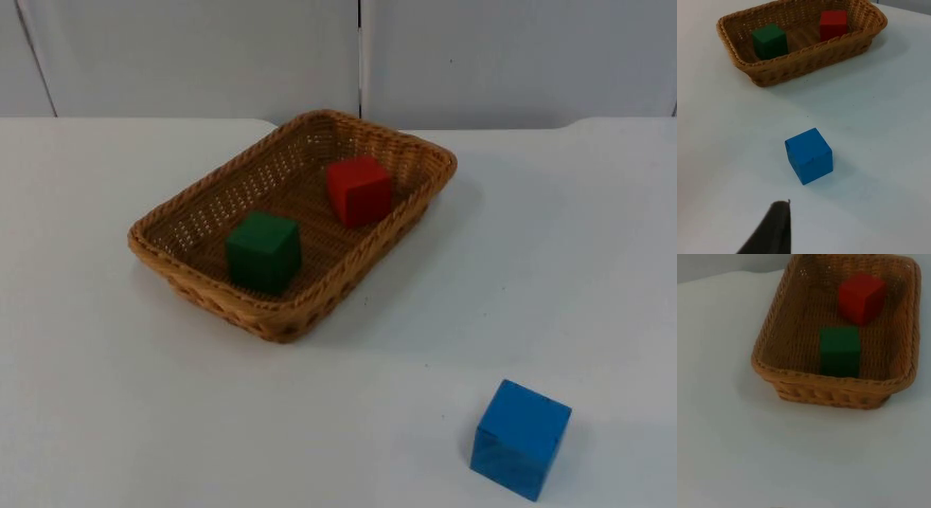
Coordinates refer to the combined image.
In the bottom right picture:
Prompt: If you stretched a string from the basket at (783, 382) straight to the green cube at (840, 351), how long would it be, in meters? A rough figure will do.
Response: 0.08 m

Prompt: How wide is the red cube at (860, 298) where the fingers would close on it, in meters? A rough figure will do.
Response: 0.07 m

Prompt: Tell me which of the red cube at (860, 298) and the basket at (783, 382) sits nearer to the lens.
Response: the basket

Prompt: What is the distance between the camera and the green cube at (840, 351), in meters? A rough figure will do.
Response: 0.50 m

